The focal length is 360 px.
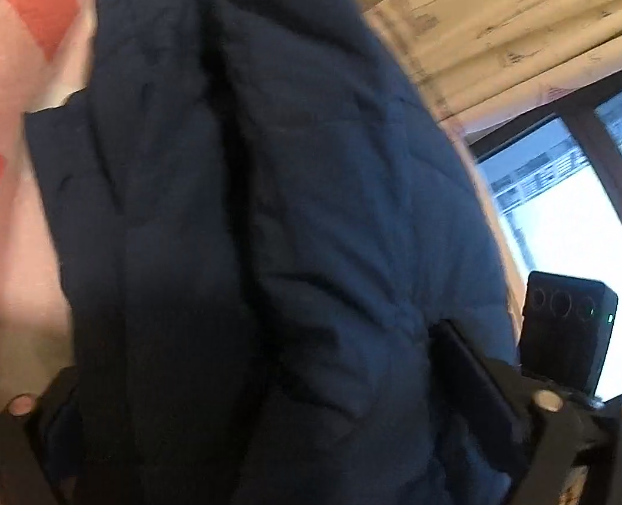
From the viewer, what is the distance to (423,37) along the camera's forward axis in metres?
0.942

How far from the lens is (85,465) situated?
0.063m

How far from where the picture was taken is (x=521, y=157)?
1190 mm

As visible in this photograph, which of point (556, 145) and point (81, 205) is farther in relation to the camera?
point (556, 145)

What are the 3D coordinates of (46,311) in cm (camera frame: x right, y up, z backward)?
(-8.4, -2.1, -9.3)

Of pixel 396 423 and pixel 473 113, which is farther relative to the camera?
pixel 473 113

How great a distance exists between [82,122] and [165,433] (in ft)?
0.322

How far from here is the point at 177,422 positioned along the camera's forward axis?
2.81 inches

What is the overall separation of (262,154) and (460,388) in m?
0.077

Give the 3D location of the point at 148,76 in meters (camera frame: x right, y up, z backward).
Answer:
(-0.048, 0.053, -0.092)

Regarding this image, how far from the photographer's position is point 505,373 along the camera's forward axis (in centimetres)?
7.3

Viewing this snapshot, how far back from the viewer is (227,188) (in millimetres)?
90

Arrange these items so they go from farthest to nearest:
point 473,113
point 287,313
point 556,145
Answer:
point 556,145, point 473,113, point 287,313

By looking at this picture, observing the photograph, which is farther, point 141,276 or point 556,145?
point 556,145

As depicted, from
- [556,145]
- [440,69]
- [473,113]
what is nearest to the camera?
[473,113]

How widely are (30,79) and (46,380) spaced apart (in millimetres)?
109

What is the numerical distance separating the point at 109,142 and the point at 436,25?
1148mm

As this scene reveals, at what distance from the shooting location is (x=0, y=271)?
0.078 meters

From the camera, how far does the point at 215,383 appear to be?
0.077m

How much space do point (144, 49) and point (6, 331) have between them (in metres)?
0.098

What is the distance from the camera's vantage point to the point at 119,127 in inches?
3.55

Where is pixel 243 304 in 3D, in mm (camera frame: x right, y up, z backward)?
(-16, -12, -85)

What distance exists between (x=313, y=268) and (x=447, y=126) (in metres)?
0.872
